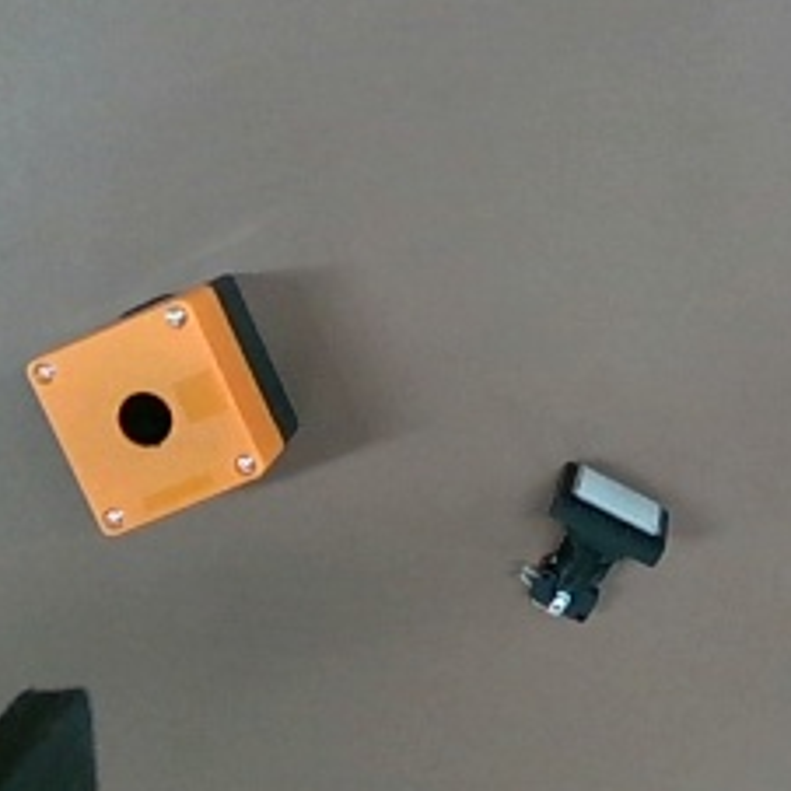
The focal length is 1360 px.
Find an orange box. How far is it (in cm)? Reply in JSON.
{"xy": [169, 411], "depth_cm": 53.6}
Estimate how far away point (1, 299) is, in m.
0.59
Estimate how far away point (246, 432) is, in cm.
53.1
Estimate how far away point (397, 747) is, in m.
0.61
